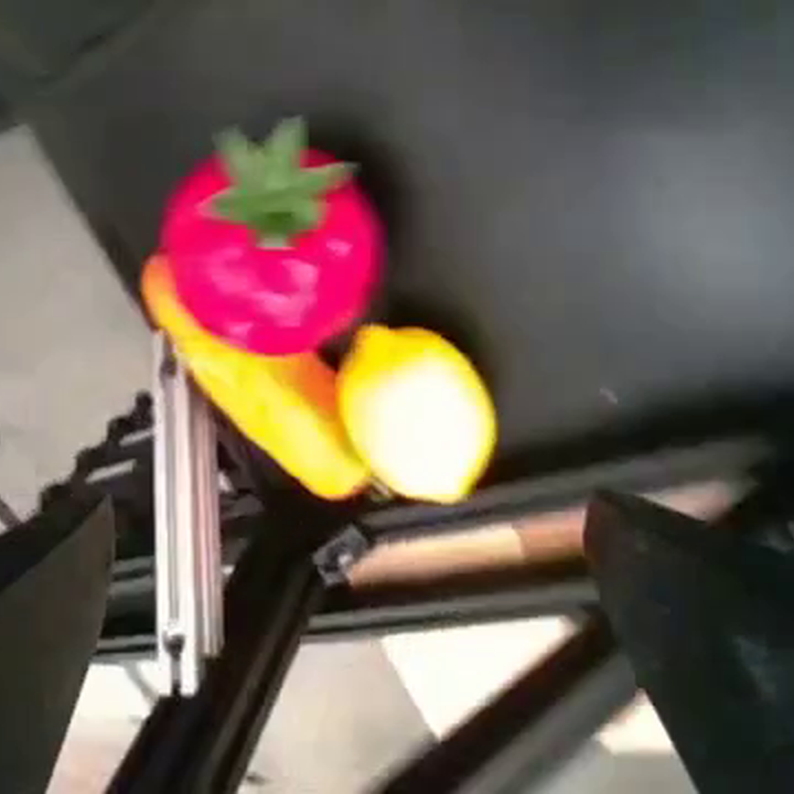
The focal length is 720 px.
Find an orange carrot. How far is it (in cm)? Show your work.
Location: (250, 398)
Edges: (146, 280), (369, 471)
Size in pixels = sqrt((369 - 146)^2 + (471 - 280)^2) = 294 px
Real size: about 11.6 cm
Depth = focal length * real size / size in pixels = 720 * 11.6 / 294 = 28.4 cm
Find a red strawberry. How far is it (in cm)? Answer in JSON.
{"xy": [272, 245], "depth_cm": 21.8}
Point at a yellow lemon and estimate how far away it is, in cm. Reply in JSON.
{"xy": [415, 413], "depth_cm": 25.2}
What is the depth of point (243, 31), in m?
0.242
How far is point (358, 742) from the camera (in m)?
0.429
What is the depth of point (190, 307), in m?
0.243
